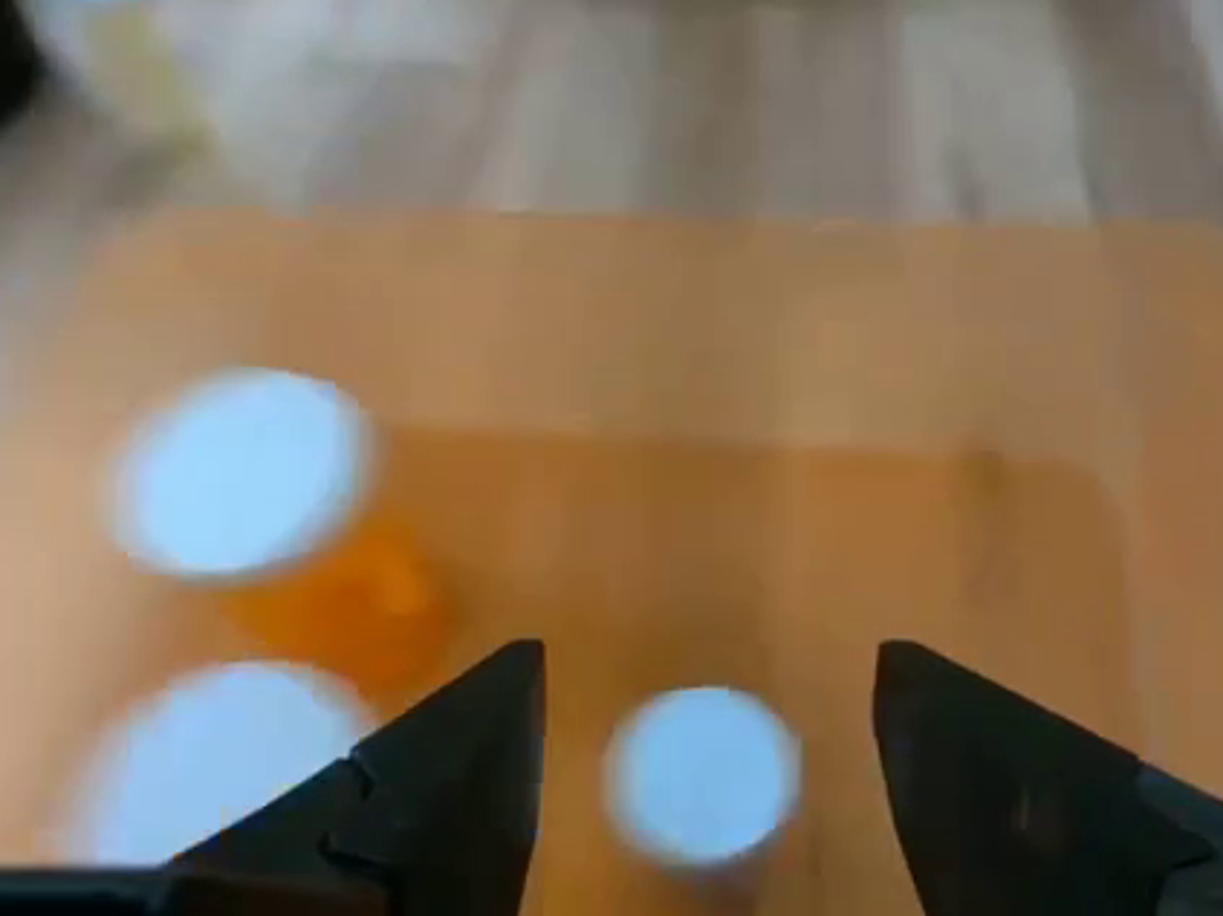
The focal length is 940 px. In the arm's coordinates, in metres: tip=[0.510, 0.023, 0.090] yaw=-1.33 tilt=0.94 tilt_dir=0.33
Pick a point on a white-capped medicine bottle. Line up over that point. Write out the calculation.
White-capped medicine bottle: at (704, 775)
Spot straight below the gripper: (740, 782)
Gap right in the picture: about -0.006 m
Gap up in the picture: about 0.001 m
Picture right, in the arm's axes = (cos(yaw), sin(yaw)) = (cos(-1.33), sin(-1.33)) = (0.238, -0.971)
Picture up, in the arm's axes = (-sin(yaw), cos(yaw)) = (0.971, 0.238)
Move = gap right * picture right + gap up * picture up = -0.006 * (0.238, -0.971) + 0.001 * (0.971, 0.238) = (0.000, 0.006) m
Goal = tip + move = (0.510, 0.023) + (0.000, 0.006) = (0.510, 0.029) m
Length of the move = sqrt(0.000^2 + 0.006^2) = 0.006 m
Lined up before moving (within 0.02 m)? 0.006 < 0.02, so yes
